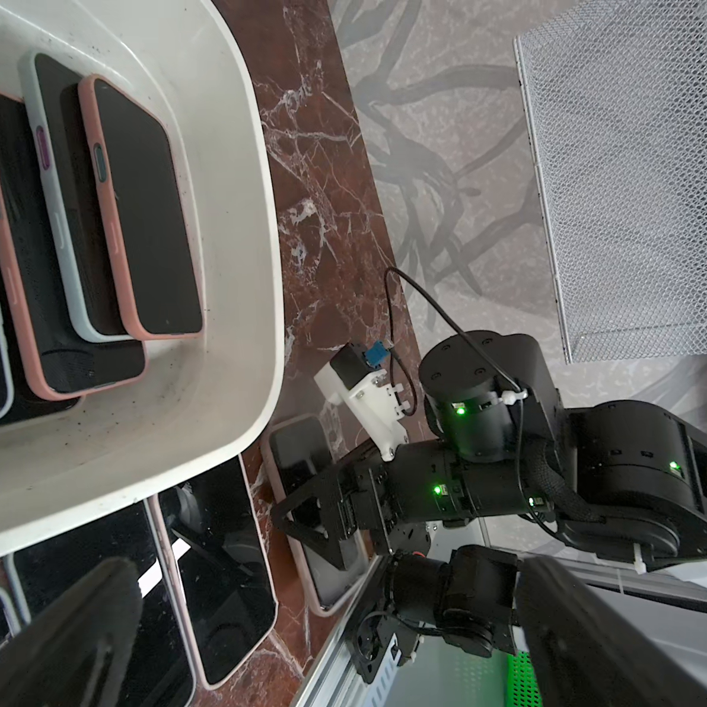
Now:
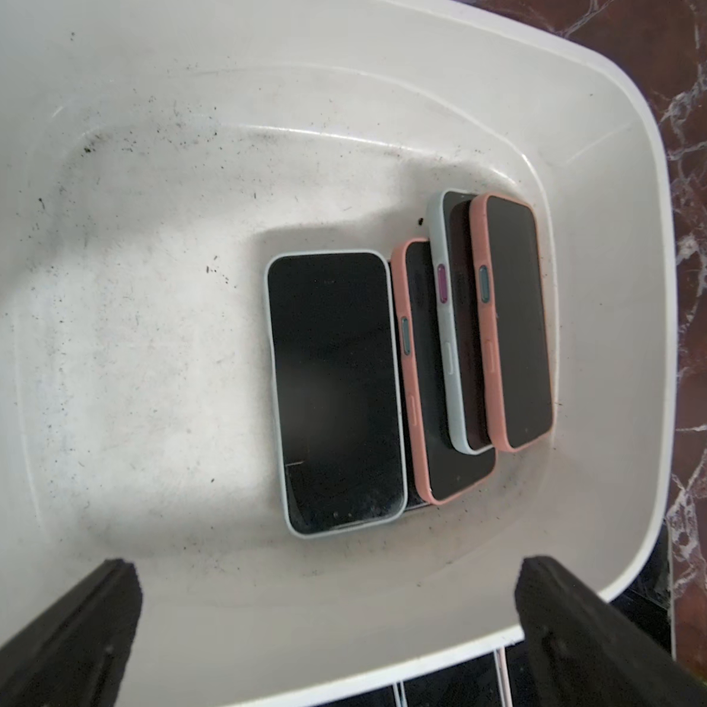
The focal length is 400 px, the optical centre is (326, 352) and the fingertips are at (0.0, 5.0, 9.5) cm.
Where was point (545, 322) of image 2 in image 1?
[187, 234]
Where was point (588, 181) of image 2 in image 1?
[203, 101]
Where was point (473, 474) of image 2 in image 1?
[114, 375]
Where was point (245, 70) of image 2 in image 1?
out of view
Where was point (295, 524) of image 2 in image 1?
out of view
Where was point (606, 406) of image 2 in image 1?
[240, 300]
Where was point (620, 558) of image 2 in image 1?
[251, 417]
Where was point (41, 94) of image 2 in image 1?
out of view
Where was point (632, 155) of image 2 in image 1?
[228, 75]
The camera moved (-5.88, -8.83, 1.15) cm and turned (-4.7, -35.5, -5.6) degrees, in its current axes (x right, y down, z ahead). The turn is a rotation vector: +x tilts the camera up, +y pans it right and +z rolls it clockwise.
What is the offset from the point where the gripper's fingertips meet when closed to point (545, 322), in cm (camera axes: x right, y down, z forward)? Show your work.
Same point in image 1: (187, 234)
Lens distortion: small
With the camera's turn undone = (187, 234) rotated by (4.7, 35.5, 5.6) degrees = (457, 197)
Disparity in y = 197 − 322 = -125 px
Pixels from centre = 197 − 352 = -155 px
Depth = (focal length × move down − pixels from centre × move ahead) ÷ disparity = (400 × (-8.83) − (-155) × 1.15) ÷ (-125) = (-3532 − (-178.25)) ÷ (-125) = -3353.75 ÷ (-125) = 26.8 cm
Right of the camera = (x − centre x) × depth ÷ focal length = (545 − 326) × 26.8 ÷ 400 = 14.7 cm
Down from the camera = (y − centre y) × depth ÷ focal length = (322 − 352) × 26.8 ÷ 400 = -2.0 cm
Offset = (right, down, depth) − fingertips = (14.7, -2.0, 26.8) − (0.0, 5.0, 9.5) = (14.7, -7.0, 17.3) cm
Between the fingers? no
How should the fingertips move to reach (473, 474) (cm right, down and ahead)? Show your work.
Same point in image 1: (114, 375)
Lens distortion: small
With the camera's turn undone = (114, 375) rotated by (4.7, 35.5, 5.6) degrees = (379, 334)
Disparity in y = 334 − 474 = -140 px
Pixels from centre = 334 − 352 = -18 px
Depth = (focal length × move down − pixels from centre × move ahead) ÷ disparity = (400 × (-8.83) − (-18) × 1.15) ÷ (-140) = (-3532 − (-20.7)) ÷ (-140) = -3511.3 ÷ (-140) = 25.1 cm
Right of the camera ≈ 9.2 cm
Down from the camera ≈ 7.1 cm
Offset = (right, down, depth) − fingertips = (9.2, 7.1, 25.1) − (0.0, 5.0, 9.5) = (9.2, 2.1, 15.6) cm
Between the fingers? no
